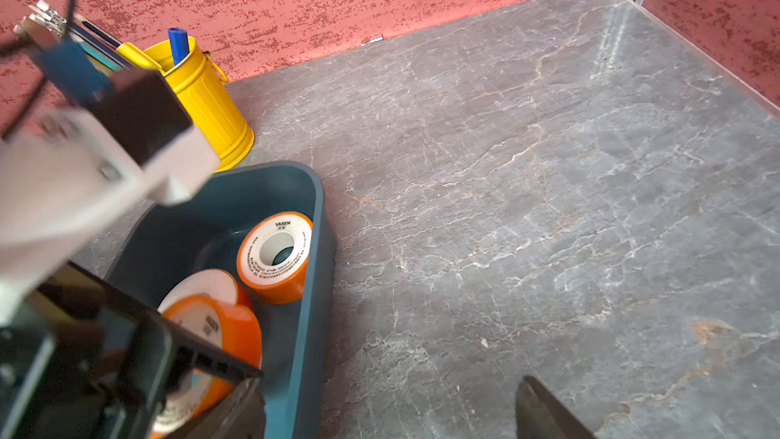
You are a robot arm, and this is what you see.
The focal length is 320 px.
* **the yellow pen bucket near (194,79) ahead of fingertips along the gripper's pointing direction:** 0.282 meters.
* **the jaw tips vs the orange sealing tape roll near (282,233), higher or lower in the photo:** Lower.
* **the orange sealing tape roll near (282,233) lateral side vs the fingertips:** Left.
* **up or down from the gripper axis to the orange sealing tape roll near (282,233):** Down.
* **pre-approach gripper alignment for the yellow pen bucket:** 0.196 meters left, 0.060 meters up.
